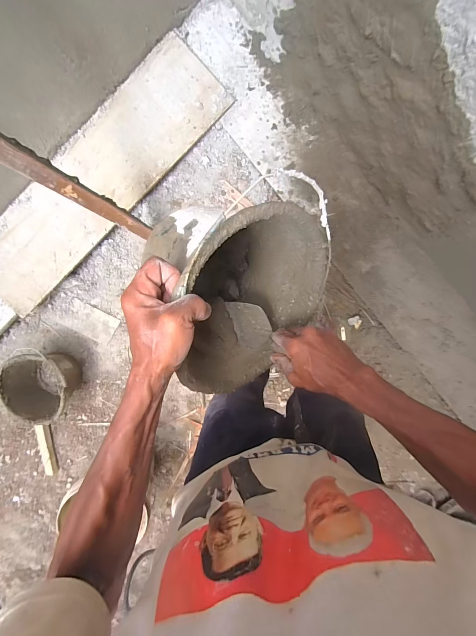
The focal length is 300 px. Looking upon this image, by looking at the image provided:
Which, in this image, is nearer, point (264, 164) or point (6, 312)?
point (264, 164)

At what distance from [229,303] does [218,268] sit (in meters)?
0.068

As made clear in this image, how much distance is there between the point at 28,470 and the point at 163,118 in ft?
5.827

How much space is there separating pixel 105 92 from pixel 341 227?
1068 mm

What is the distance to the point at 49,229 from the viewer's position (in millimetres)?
1256

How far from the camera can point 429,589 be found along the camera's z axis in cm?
17.7

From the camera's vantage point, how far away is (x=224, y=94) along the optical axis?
1.174 metres

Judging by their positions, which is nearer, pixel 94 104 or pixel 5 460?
pixel 94 104

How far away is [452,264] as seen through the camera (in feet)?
3.616

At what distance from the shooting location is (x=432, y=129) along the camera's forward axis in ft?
2.561

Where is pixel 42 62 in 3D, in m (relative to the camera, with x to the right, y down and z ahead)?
(-0.603, -0.788, 0.914)

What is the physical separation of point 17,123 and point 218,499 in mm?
1313

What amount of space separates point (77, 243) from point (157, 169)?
18.24 inches

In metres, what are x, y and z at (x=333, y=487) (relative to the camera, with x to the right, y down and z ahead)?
(0.084, 0.149, 0.260)

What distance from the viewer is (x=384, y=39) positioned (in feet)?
2.292

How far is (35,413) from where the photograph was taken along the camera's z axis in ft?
4.613

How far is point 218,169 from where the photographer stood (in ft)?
4.179

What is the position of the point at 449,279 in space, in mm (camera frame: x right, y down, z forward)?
(848, -154, 1187)

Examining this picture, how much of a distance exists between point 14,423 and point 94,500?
158.6 centimetres

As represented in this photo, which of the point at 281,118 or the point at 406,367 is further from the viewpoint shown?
the point at 406,367

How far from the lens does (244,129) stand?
120.7cm

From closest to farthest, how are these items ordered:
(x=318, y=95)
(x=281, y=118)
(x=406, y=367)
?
(x=318, y=95), (x=281, y=118), (x=406, y=367)

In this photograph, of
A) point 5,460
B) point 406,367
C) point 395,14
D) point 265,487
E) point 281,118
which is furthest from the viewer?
point 5,460
